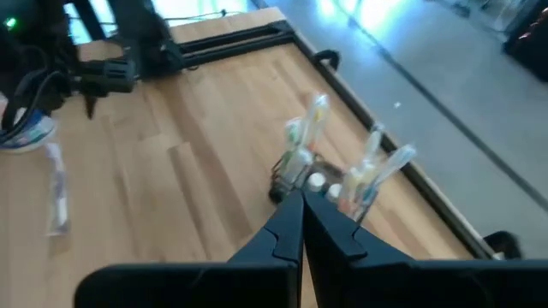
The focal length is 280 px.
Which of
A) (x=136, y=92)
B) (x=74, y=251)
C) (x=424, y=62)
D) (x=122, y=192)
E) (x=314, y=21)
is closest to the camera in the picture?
(x=74, y=251)

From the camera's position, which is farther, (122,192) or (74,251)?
(122,192)

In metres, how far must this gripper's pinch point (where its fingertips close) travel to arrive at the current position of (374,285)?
0.063

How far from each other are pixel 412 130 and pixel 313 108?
1.658m

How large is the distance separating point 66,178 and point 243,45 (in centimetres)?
49.8

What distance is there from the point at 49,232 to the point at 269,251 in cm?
53.7

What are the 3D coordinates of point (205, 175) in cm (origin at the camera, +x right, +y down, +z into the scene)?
(-13.8, 4.2, 52.2)

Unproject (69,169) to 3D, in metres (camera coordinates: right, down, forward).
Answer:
(-0.385, 0.030, 0.505)

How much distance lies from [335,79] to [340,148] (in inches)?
7.78

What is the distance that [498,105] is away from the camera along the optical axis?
6.610 feet

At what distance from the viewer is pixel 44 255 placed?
1.381 feet

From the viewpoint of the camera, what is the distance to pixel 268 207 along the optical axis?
0.496 metres

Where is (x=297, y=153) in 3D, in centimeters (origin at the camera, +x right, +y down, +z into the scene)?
(2.3, 0.0, 34.7)

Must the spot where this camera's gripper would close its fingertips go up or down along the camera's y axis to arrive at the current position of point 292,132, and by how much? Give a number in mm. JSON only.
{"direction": "up", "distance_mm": 46}

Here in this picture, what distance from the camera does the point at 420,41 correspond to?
2420 mm

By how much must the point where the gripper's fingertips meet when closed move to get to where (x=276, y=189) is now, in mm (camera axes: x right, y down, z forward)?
(-15, 41, 356)

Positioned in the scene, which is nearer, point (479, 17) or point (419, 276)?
point (419, 276)

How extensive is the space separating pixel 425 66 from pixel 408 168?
204.0 cm

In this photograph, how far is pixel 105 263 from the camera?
42.2 cm

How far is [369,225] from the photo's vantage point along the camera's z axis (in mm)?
492

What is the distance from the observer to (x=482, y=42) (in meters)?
2.473

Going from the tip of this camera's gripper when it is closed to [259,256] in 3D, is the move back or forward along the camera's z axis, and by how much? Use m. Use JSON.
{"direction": "back", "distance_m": 0.050}

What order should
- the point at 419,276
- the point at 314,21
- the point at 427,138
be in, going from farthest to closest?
the point at 314,21
the point at 427,138
the point at 419,276

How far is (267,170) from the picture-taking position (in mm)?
538

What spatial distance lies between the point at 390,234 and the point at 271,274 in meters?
0.507

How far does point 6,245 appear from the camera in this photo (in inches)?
16.72

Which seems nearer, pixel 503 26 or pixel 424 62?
pixel 424 62
